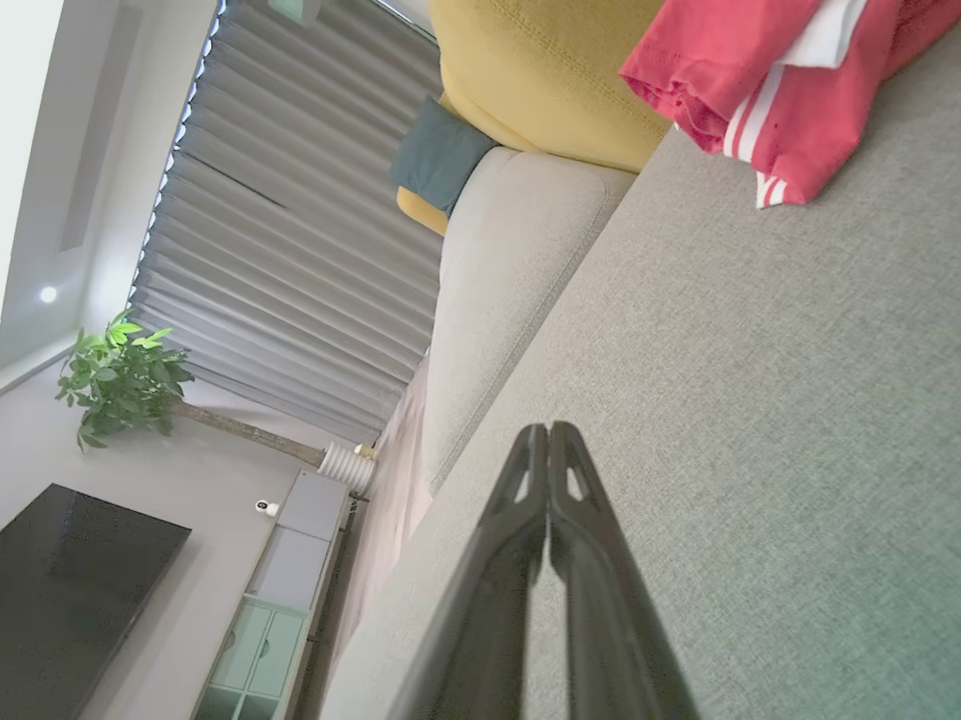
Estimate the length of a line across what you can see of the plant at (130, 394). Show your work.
Actual size ~ 63.4 cm
Edges: (101, 333), (148, 430)
Size in the image = sqrt((148 - 101)**2 + (430 - 333)**2) = 108 px
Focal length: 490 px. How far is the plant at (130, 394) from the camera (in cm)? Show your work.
Distance = focal length * actual size / size in the image = 490 * 63.4 / 108 = 287.6 cm
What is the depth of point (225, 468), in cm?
313.0
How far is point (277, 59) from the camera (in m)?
3.00
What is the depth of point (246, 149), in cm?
318.2
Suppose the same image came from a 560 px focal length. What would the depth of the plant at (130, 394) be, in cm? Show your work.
Distance = focal length * actual size / size in the image = 560 * 63.4 / 108 = 328.7 cm
